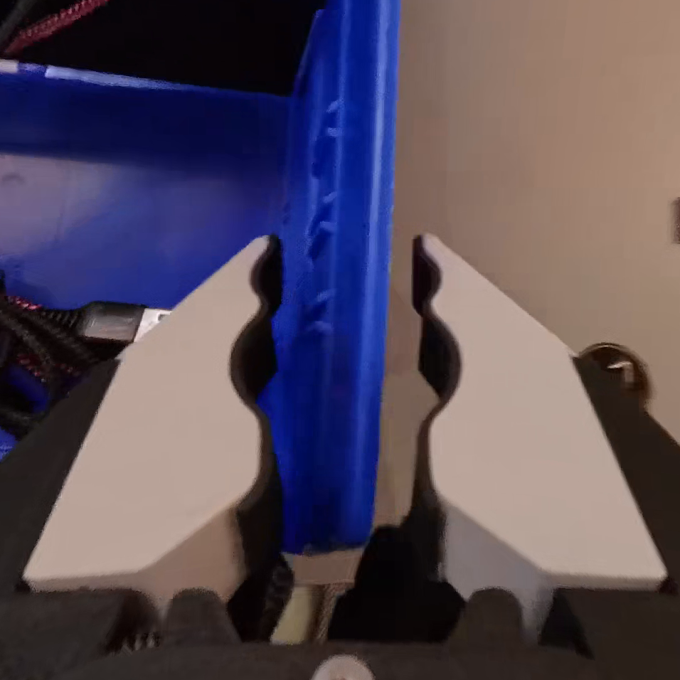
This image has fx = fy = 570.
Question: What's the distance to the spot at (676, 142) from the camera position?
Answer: 23.4 centimetres

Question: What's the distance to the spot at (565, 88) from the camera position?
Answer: 22.9 centimetres

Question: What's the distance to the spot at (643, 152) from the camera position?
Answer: 23.1 centimetres

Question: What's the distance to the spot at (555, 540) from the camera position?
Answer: 6.8 centimetres

